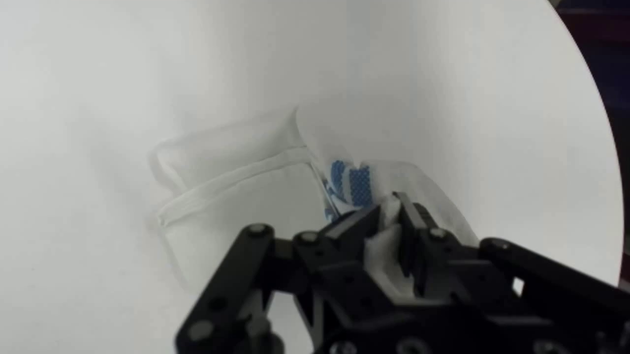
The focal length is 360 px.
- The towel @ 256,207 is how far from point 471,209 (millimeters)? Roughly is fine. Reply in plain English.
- A straight line from point 471,209 to the towel @ 256,207 would be 213 mm long.
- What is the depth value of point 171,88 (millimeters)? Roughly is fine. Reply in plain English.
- The camera sees point 171,88 at a depth of 298 mm.
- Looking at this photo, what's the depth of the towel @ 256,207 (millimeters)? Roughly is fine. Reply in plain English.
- Along the camera's viewing axis, the towel @ 256,207 is 330 mm out.
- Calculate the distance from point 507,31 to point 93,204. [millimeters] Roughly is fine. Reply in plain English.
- The actual distance between point 507,31 and point 93,204 is close to 392 mm.
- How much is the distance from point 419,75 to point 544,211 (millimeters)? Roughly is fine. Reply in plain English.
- The direct distance between point 419,75 and point 544,211 works out to 196 mm.
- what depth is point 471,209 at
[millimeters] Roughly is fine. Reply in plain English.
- Point 471,209 has a depth from the camera of 362 mm.
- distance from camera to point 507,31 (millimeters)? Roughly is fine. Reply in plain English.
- The range from the camera to point 507,31 is 314 mm.
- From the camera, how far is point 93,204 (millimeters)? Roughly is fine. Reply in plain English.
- Looking through the camera, point 93,204 is about 319 mm away.
